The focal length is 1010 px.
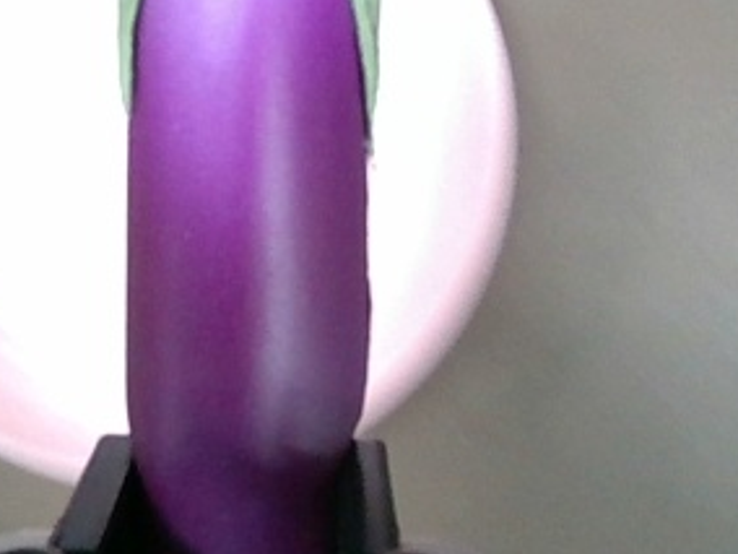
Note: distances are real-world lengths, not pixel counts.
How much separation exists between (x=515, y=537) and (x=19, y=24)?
210mm

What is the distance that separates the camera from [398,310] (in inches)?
11.26

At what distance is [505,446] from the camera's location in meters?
0.308

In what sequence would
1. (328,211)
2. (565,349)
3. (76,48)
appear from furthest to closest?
(565,349) → (76,48) → (328,211)

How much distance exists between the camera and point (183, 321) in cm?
13.1

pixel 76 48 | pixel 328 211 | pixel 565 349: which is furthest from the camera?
pixel 565 349

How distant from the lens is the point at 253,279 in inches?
5.02

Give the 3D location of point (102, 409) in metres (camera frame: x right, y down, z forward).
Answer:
(-0.077, 0.038, 0.291)

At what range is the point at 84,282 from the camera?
0.292 metres

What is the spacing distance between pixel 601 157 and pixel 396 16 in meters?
0.073

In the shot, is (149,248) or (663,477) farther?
(663,477)

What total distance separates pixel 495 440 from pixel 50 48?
0.572ft

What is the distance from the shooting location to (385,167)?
11.37 inches

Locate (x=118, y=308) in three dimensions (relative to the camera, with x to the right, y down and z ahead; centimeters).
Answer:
(-7.3, 0.9, 29.3)

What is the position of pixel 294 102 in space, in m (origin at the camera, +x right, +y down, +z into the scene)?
(-0.009, -0.022, 0.123)

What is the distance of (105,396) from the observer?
29.2 cm

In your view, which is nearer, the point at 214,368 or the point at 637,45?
the point at 214,368

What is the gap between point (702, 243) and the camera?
30.2 cm

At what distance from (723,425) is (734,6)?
0.122 m

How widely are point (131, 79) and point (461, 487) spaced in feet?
0.681

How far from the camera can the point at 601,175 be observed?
0.979 feet

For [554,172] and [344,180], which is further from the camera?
[554,172]

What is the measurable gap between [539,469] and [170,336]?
0.198 m
